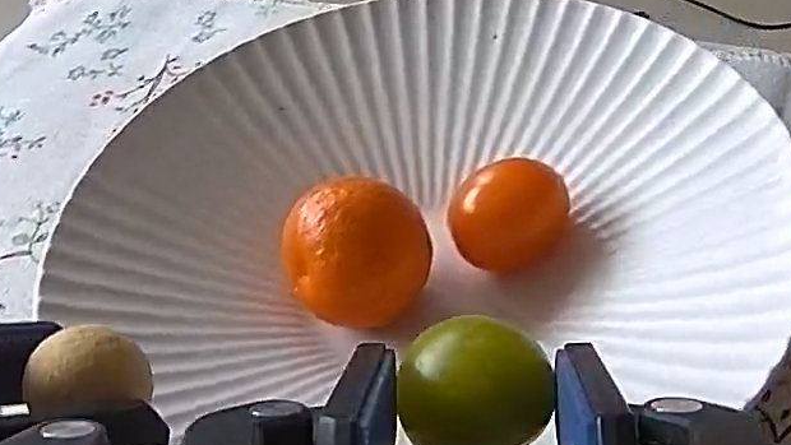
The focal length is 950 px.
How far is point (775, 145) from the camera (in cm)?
24.9
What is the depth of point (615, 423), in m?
0.101
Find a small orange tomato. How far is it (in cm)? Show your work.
Pixel: (513, 208)
Edges: (453, 242), (565, 187)
Size in the image = √((565 − 453)² + (242 − 187)²) = 125 px
True size ≈ 3.4 cm
Depth = focal length × true size / size in the image = 950 × 3.4 / 125 = 25.8 cm
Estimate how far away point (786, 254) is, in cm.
22.1
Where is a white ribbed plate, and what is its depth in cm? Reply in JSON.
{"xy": [683, 272], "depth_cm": 24.0}
